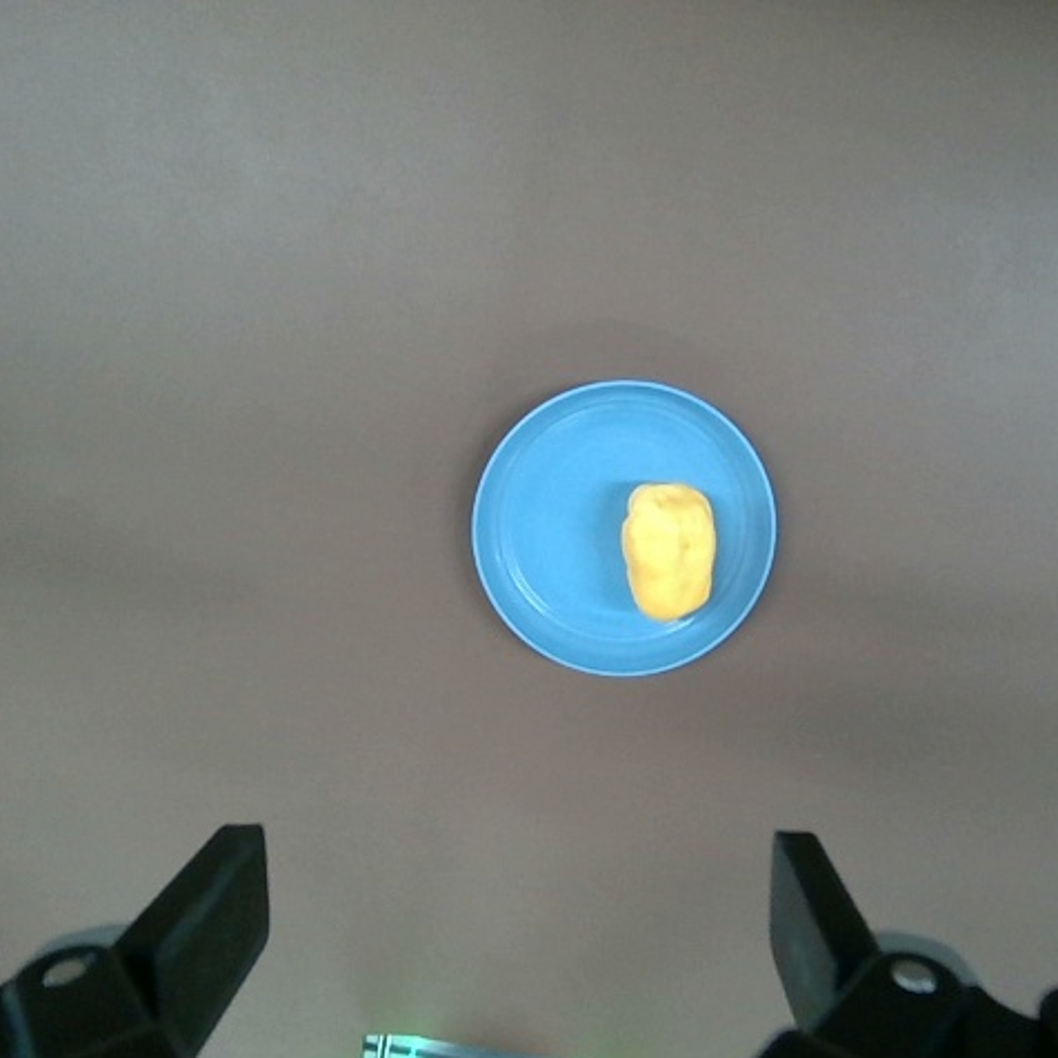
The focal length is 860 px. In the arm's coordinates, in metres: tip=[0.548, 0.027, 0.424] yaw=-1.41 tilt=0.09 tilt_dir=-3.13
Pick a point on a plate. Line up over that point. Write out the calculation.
Plate: at (547, 521)
Spot straight below the gripper: (569, 497)
Error right in the picture ≈ -0.015 m
Error up in the picture ≈ -0.016 m
Picture right, in the arm's axes = (cos(yaw), sin(yaw)) = (cos(-1.41), sin(-1.41)) = (0.160, -0.987)
Picture up, in the arm's axes = (-sin(yaw), cos(yaw)) = (0.987, 0.160)
Move = error right × picture right + error up × picture up = -0.015 × (0.160, -0.987) + (-0.016) × (0.987, 0.160) = (-0.018, 0.012) m
New position = tip + move = (0.548, 0.027) + (-0.018, 0.012) = (0.530, 0.039) m
Length of the move = √((-0.018)² + 0.012²) = 0.022 m
Lined up already (within 0.02 m)? 0.022 ≥ 0.02, so no
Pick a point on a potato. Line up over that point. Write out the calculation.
Potato: at (670, 547)
Spot straight below the gripper: (569, 497)
Error right in the picture ≈ 0.062 m
Error up in the picture ≈ -0.024 m
Picture right, in the arm's axes = (cos(yaw), sin(yaw)) = (cos(-1.41), sin(-1.41)) = (0.160, -0.987)
Picture up, in the arm's axes = (-sin(yaw), cos(yaw)) = (0.987, 0.160)
Move = error right × picture right + error up × picture up = 0.062 × (0.160, -0.987) + (-0.024) × (0.987, 0.160) = (-0.014, -0.065) m
New position = tip + move = (0.548, 0.027) + (-0.014, -0.065) = (0.534, -0.038) m
Length of the move = √((-0.014)² + (-0.065)²) = 0.066 m
Lined up already (within 0.02 m)? 0.066 ≥ 0.02, so no
